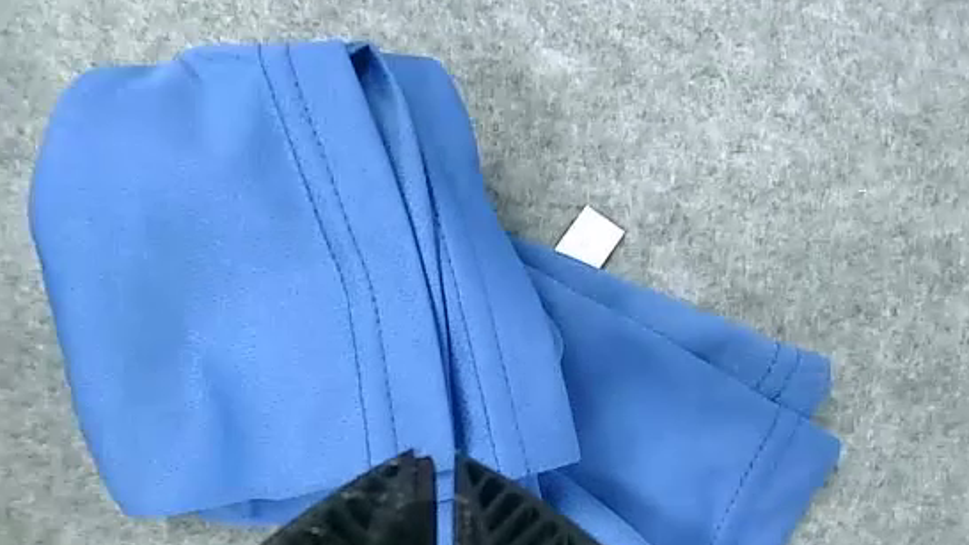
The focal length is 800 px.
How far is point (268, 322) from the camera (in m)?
0.190
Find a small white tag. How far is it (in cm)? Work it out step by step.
Pixel: (591, 236)
Edges: (569, 225), (613, 255)
Span in pixels = sqrt((613 - 569)**2 + (255 - 225)**2) = 53 px
Real span ~ 1.5 cm
Distance from the camera = focal length * real span / span in pixels = 800 * 1.5 / 53 = 22.6 cm
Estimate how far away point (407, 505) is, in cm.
12.0
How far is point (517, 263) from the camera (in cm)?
20.3
